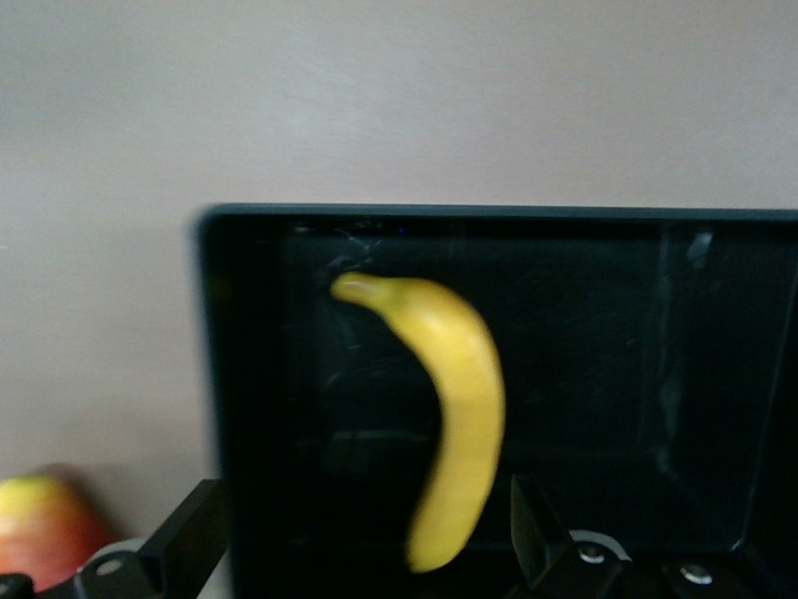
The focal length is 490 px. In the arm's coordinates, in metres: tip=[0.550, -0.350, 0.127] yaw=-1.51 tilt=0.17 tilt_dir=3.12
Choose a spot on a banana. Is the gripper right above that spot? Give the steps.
Banana: at (437, 323)
Spot straight below the gripper: (388, 351)
Offset right in the image ≈ 0.028 m
Offset up in the image ≈ 0.027 m
Image right, in the arm's axes = (cos(yaw), sin(yaw)) = (cos(-1.51), sin(-1.51)) = (0.061, -0.998)
Image up, in the arm's axes = (-sin(yaw), cos(yaw)) = (0.998, 0.061)
Move = offset right * image right + offset up * image up = 0.028 * (0.061, -0.998) + 0.027 * (0.998, 0.061) = (0.029, -0.026) m
Target = tip + move = (0.550, -0.350) + (0.029, -0.026) = (0.579, -0.376) m
Distance to move = sqrt(0.029^2 + (-0.026)^2) = 0.039 m
Lined up (within 0.02 m)? 0.039 >= 0.02, so no
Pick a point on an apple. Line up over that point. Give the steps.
Apple: at (54, 529)
Spot straight below the gripper: (388, 351)
Offset right in the image ≈ -0.201 m
Offset up in the image ≈ -0.095 m
Image right, in the arm's axes = (cos(yaw), sin(yaw)) = (cos(-1.51), sin(-1.51)) = (0.061, -0.998)
Image up, in the arm's axes = (-sin(yaw), cos(yaw)) = (0.998, 0.061)
Move = offset right * image right + offset up * image up = -0.201 * (0.061, -0.998) + (-0.095) * (0.998, 0.061) = (-0.107, 0.195) m
Target = tip + move = (0.550, -0.350) + (-0.107, 0.195) = (0.443, -0.155) m
Distance to move = sqrt((-0.107)^2 + 0.195^2) = 0.222 m
Lined up already (within 0.02 m)? 0.222 >= 0.02, so no
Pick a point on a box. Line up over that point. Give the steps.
Box: at (644, 327)
Spot straight below the gripper: (388, 351)
Offset right in the image ≈ 0.155 m
Offset up in the image ≈ 0.012 m
Image right, in the arm's axes = (cos(yaw), sin(yaw)) = (cos(-1.51), sin(-1.51)) = (0.061, -0.998)
Image up, in the arm's axes = (-sin(yaw), cos(yaw)) = (0.998, 0.061)
Move = offset right * image right + offset up * image up = 0.155 * (0.061, -0.998) + 0.012 * (0.998, 0.061) = (0.021, -0.154) m
Target = tip + move = (0.550, -0.350) + (0.021, -0.154) = (0.571, -0.504) m
Distance to move = sqrt(0.021^2 + (-0.154)^2) = 0.155 m
Lined up already (within 0.02 m)? 0.155 >= 0.02, so no
